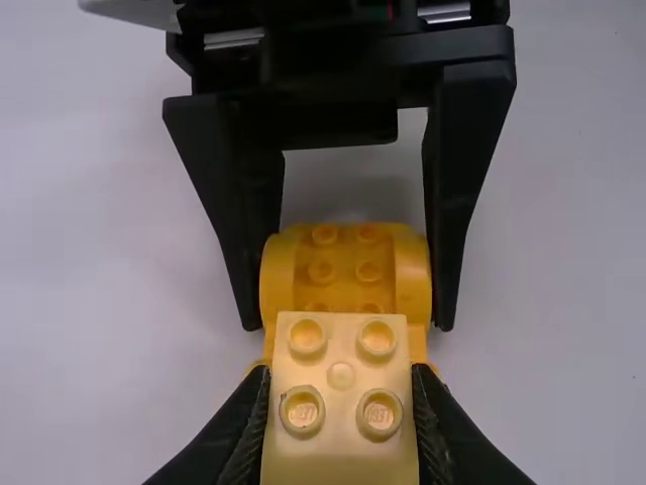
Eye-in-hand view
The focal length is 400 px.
distance camera to pixel (115, 270): 17.1cm.
distance camera to the pale block at pixel (342, 349): 9.5cm.
distance camera to pixel (76, 65): 28.0cm.
distance camera to pixel (47, 297): 16.5cm.
distance camera to pixel (431, 124): 11.3cm.
distance camera to pixel (120, 384): 14.1cm.
closer to viewer pixel (524, 50) vs pixel (454, 172): Pixel (454, 172).
est. distance pixel (454, 172) to the pale block at pixel (342, 349): 5.7cm.
